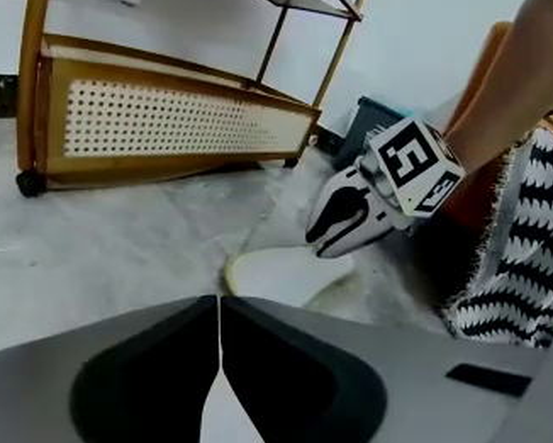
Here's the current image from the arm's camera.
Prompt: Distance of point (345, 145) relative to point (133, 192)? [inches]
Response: 31.9 inches

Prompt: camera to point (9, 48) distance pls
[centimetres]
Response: 23.8 centimetres

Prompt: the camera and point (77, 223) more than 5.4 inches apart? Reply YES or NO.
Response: YES

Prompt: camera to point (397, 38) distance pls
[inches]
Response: 35.5 inches

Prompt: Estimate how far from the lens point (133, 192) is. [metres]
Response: 0.362 metres

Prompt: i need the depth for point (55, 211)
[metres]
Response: 0.256 metres

